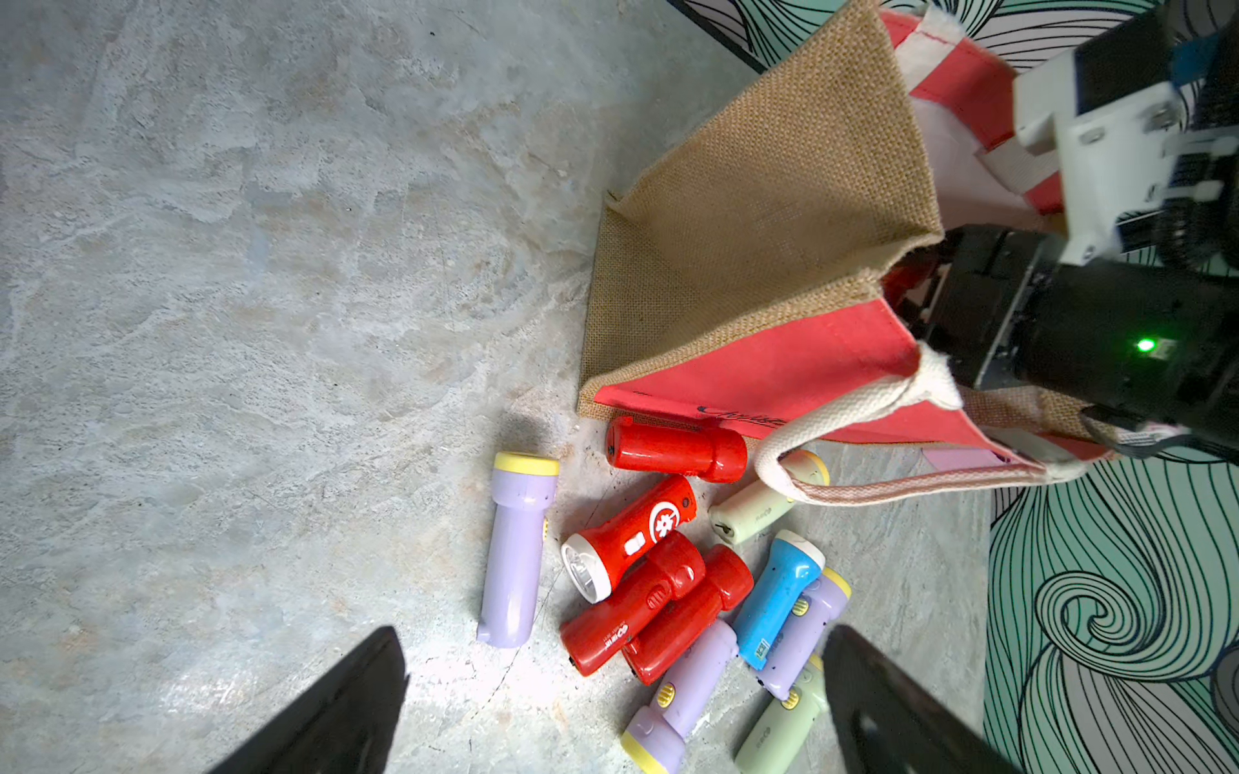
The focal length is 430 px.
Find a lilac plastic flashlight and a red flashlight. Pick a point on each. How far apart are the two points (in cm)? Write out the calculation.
Lilac plastic flashlight: pixel (523, 485), depth ≈ 28.8 cm
Red flashlight: pixel (668, 573), depth ≈ 33.7 cm
Gap across the image ≈ 12.7 cm
Depth gap = 33.7 − 28.8 = 4.9 cm
Straight-line distance = √(gap across the image² + depth gap²) = √(12.7² + 4.9²) = 13.6 cm
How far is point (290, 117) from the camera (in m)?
0.281
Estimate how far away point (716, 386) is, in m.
0.271
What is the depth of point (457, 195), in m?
0.324
